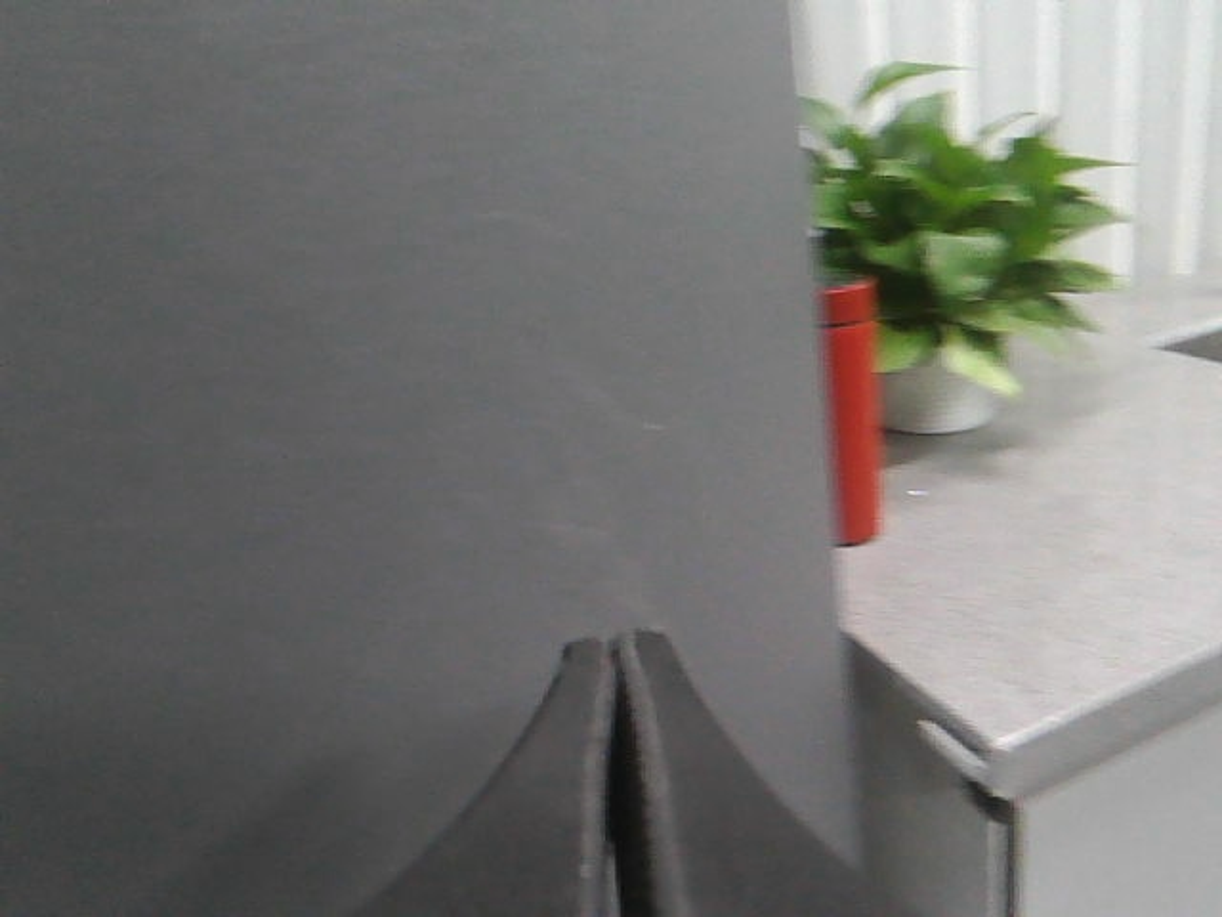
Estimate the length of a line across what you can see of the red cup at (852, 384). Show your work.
True size ≈ 22.8 cm
Edge pixels: (847, 284), (862, 543)
Size in the image = √((862 - 847)² + (543 - 284)²) = 259 px
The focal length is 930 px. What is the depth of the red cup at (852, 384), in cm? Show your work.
Depth = focal length · true size / size in the image = 930 · 22.8 / 259 = 81.9 cm
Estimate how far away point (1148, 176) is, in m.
1.344
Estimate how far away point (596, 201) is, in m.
0.348
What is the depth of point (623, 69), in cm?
34.2
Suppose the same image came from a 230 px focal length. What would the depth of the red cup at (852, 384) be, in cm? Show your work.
Depth = focal length · true size / size in the image = 230 · 22.8 / 259 = 20.2 cm
